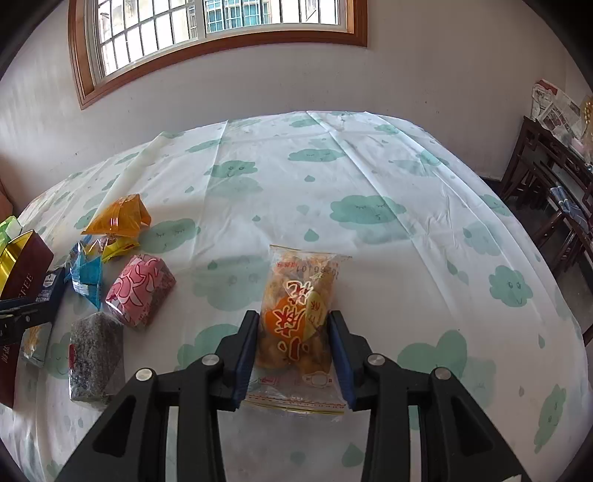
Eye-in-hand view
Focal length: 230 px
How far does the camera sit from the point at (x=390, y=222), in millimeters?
182

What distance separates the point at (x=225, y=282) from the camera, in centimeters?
15.0

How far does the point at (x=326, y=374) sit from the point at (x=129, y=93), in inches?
53.2

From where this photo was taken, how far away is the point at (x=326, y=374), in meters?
0.102

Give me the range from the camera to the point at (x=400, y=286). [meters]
0.141

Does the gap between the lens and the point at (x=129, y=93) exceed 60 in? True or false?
false

